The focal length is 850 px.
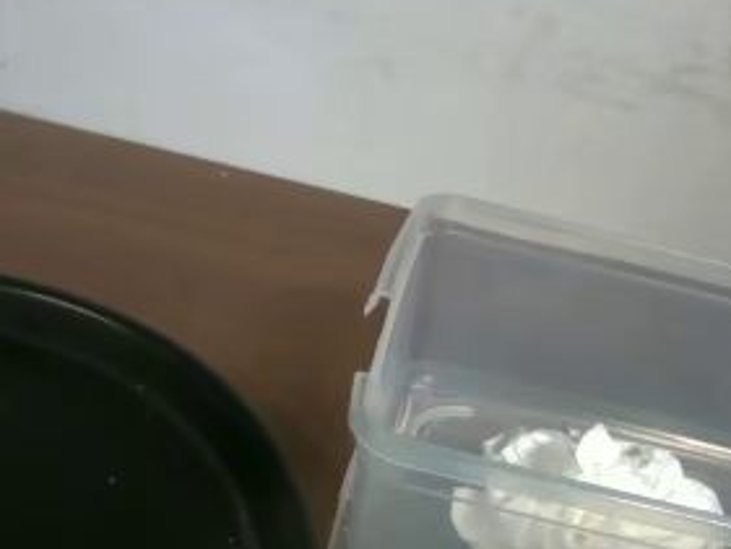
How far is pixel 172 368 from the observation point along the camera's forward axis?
0.38m

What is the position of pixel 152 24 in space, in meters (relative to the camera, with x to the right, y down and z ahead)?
(-0.144, -0.171, 0.609)

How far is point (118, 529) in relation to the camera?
0.31 meters

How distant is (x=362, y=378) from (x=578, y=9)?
0.39 meters

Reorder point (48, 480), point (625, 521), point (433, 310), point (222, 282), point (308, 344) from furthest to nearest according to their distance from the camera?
point (222, 282) → point (308, 344) → point (433, 310) → point (48, 480) → point (625, 521)

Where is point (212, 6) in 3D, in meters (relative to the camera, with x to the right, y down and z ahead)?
(-0.102, -0.181, 0.597)

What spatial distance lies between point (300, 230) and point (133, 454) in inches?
9.66

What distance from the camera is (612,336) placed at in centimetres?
39.9

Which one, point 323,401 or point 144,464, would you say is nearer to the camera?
point 144,464

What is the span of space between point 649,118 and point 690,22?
0.225ft

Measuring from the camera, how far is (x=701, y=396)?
0.41m

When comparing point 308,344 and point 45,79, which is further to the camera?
point 45,79

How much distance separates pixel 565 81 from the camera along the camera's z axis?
1.887 ft

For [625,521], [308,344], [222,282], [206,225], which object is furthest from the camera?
[206,225]

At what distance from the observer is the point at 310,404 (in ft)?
1.32

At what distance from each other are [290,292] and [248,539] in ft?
0.65

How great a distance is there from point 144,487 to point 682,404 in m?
0.26

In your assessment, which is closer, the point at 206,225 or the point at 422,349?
the point at 422,349

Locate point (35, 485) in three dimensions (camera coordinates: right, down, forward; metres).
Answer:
(-0.122, 0.079, 0.328)

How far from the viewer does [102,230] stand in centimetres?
52.2

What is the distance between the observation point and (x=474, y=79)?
585 mm

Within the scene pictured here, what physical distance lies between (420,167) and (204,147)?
15.9 centimetres

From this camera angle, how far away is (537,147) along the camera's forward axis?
599mm
